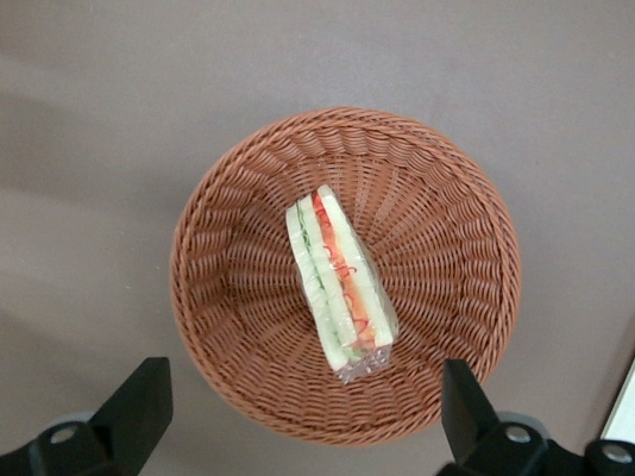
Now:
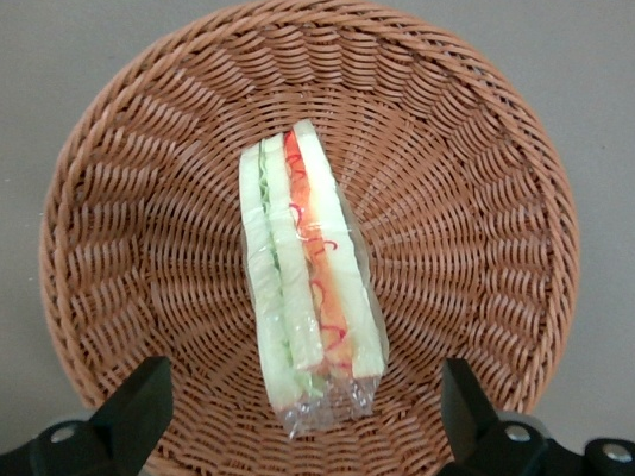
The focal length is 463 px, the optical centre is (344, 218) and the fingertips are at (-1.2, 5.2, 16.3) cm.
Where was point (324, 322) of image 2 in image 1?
[355, 317]
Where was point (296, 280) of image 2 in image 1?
[335, 295]
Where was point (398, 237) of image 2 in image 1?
[398, 250]
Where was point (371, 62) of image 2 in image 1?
[362, 140]
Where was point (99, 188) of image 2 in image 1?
[200, 249]
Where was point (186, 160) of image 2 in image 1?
[249, 219]
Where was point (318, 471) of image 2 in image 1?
[367, 412]
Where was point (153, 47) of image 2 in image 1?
[223, 158]
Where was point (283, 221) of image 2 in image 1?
[321, 258]
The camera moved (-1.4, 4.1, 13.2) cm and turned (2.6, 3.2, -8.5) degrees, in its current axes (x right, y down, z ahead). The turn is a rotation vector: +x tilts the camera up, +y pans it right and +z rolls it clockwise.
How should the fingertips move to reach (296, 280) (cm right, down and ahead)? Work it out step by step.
Match in image 1: (335, 295)
Lens distortion: small
Without the rotation = (335, 295) rotated by (-2.6, -3.2, 8.5) degrees = (296, 313)
Parallax in y = 313 - 280 = 33 px
Pixels from centre = 313 - 218 = 95 px
Depth = (focal length · move down - pixels from centre · move ahead) / parallax = (463 · 4.1 - 95 · 13.2) / 33 = (1898.3 - 1254) / 33 = 644.3 / 33 = 19.5 cm
Right of the camera = (x - centre x) · depth / focal length = (296 - 344) · 19.5 / 463 = -2.0 cm
Down from the camera = (y - centre y) · depth / focal length = (280 - 218) · 19.5 / 463 = 2.6 cm
From the fingertips = (right, down, depth) - fingertips = (-2.0, 2.6, 19.5) - (-1.2, 5.2, 16.3) = (-0.8, -2.6, 3.2) cm
Between the fingers? no
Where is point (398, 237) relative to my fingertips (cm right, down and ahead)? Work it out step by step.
Match in image 1: (398, 250)
Lens distortion: small
Without the rotation = (398, 250) rotated by (-2.6, -3.2, 8.5) degrees = (365, 277)
Parallax in y = 277 - 237 = 40 px
Pixels from centre = 277 - 218 = 59 px
Depth = (focal length · move down - pixels from centre · move ahead) / parallax = (463 · 4.1 - 59 · 13.2) / 40 = (1898.3 - 778.8) / 40 = 1119.5 / 40 = 28.0 cm
Right of the camera = (x - centre x) · depth / focal length = (398 - 344) · 28.0 / 463 = 3.3 cm
Down from the camera = (y - centre y) · depth / focal length = (237 - 218) · 28.0 / 463 = 1.1 cm
From the fingertips = (right, down, depth) - fingertips = (3.3, 1.1, 28.0) - (-1.2, 5.2, 16.3) = (4.5, -4.1, 11.7) cm
Between the fingers? no
